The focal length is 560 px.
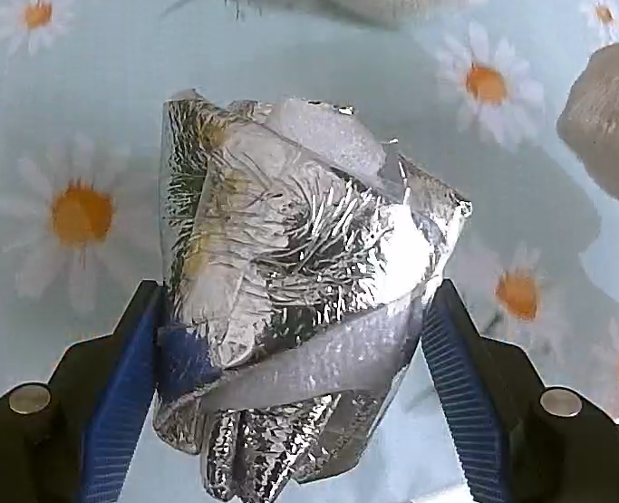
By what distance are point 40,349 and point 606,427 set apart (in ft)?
0.558

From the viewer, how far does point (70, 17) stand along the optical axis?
202 millimetres

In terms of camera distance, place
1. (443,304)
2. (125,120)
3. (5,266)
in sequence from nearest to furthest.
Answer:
(443,304) < (5,266) < (125,120)

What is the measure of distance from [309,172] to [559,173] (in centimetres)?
18.3

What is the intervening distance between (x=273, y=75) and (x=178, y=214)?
0.416ft

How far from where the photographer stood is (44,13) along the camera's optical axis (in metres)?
0.199

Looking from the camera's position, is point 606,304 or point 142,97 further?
point 606,304

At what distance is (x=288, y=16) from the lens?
22.5 cm

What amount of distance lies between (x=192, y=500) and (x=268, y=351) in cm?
10.9

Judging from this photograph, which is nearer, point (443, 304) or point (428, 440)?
point (443, 304)

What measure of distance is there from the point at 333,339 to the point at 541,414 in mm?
40

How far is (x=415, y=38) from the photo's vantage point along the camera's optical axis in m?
0.239

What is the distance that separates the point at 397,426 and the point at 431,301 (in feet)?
0.341

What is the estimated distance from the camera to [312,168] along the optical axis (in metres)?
0.102

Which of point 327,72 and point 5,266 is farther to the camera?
point 327,72

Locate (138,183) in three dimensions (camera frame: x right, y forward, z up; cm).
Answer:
(-6.2, 19.6, 2.4)

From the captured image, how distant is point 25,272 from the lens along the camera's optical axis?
179 mm

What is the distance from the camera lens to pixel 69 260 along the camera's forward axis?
18.4cm

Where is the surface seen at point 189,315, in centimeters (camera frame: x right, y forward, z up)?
(-2.2, 10.1, -1.2)

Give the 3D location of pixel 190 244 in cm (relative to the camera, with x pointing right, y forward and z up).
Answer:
(-2.2, 10.3, 0.1)

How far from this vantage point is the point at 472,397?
0.089m

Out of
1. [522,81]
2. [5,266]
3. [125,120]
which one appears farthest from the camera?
[522,81]

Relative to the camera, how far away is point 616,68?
0.415 ft
